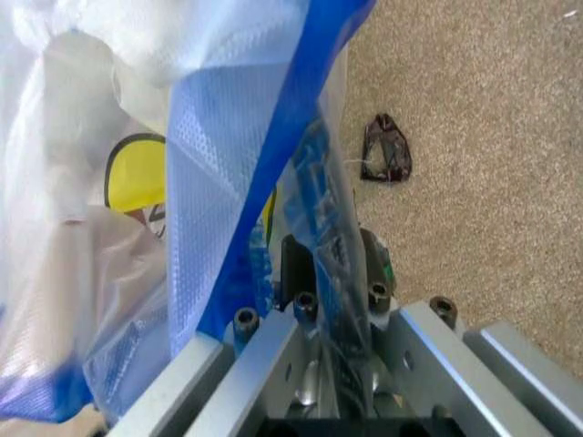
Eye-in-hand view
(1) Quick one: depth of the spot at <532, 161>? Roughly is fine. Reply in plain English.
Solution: It's about 11 in away.
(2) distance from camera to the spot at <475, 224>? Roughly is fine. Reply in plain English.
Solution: Around 12 in.
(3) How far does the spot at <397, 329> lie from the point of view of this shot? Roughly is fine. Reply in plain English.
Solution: The spot at <397, 329> sits about 3 in away.
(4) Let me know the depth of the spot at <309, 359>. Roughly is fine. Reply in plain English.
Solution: The camera is 4 in from the spot at <309, 359>.
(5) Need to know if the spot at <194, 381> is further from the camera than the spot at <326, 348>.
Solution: Nope.
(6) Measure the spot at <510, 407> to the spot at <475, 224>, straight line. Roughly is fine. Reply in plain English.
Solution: Somewhere around 12 in.
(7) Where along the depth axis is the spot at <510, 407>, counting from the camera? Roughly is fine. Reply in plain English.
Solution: The depth is 2 in.
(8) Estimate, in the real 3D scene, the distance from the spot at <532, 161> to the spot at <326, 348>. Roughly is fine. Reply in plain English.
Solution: It comes to 12 in.
